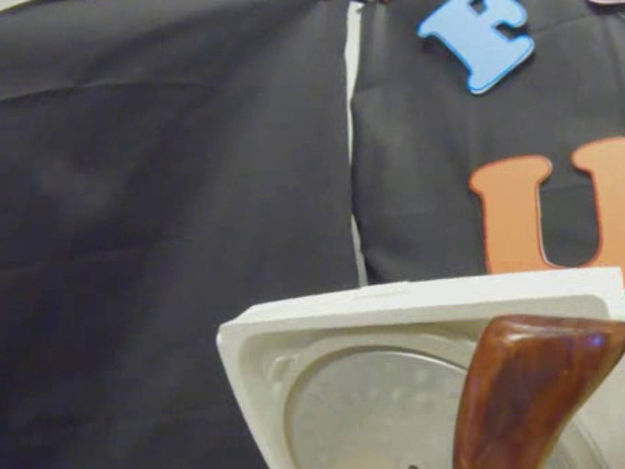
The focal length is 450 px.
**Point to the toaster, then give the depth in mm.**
no toaster in this image

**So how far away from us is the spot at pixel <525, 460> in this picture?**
approximately 72 mm

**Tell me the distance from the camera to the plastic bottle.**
not visible

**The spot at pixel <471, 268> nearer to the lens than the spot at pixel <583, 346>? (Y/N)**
N

